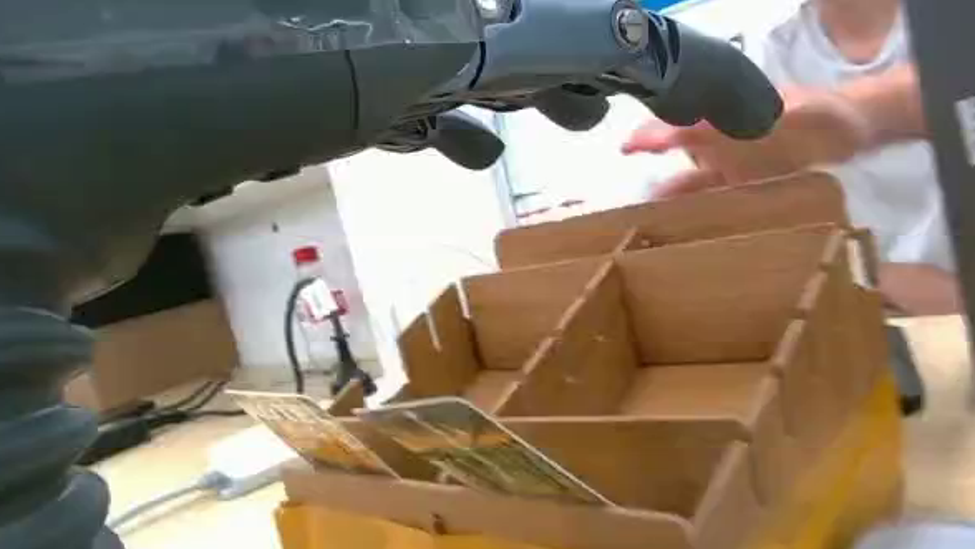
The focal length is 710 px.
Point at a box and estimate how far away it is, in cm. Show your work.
Location: (675, 355)
Edge pixels: (280, 522), (896, 407)
Apparent size = √((896 − 280)² + (522 − 407)²) = 627 px
Actual size ≈ 24.7 cm
Distance = focal length × actual size ÷ apparent size = 710 × 24.7 ÷ 627 = 28.0 cm
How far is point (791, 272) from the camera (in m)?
0.27
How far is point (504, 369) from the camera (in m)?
0.37
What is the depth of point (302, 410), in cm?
23.9
